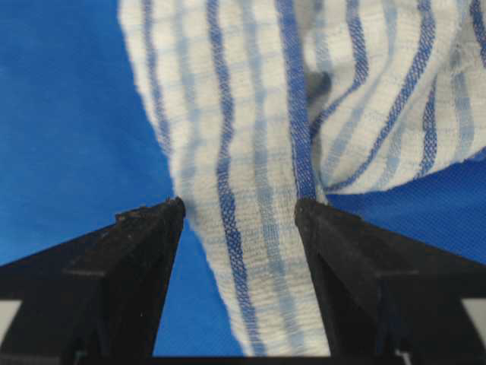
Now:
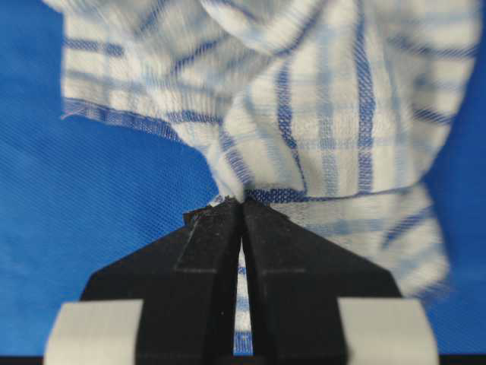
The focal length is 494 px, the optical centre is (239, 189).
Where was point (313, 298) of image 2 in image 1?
on the gripper
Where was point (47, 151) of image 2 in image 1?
[13, 61]
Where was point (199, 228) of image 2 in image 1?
on the gripper
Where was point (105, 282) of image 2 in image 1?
on the gripper
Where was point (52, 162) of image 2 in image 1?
[18, 72]
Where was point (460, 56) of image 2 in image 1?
out of view
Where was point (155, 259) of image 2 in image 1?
on the gripper
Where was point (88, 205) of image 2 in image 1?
[56, 119]
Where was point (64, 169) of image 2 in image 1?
[31, 81]
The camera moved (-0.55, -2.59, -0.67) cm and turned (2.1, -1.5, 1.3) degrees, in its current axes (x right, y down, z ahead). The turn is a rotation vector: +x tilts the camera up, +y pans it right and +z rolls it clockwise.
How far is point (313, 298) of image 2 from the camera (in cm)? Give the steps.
In image 1: it moves with the camera, so can't triangulate
Depth by eye: about 7.9 cm
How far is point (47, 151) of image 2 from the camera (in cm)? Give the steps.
In image 1: (13, 61)
Lens distortion: small
Corrected for the turn = (13, 61) rotated by (-2.1, 1.5, -1.3) degrees = (28, 86)
Parallax in y = 86 - 151 = -65 px
Pixels from centre = 86 - 189 = -103 px
Depth = (focal length * move down - pixels from centre * move ahead) / parallax = (494 * (-2.59) - (-103) * (-0.67)) / (-65) = (-1279.46 - 69.01) / (-65) = -1348.47 / (-65) = 20.7 cm
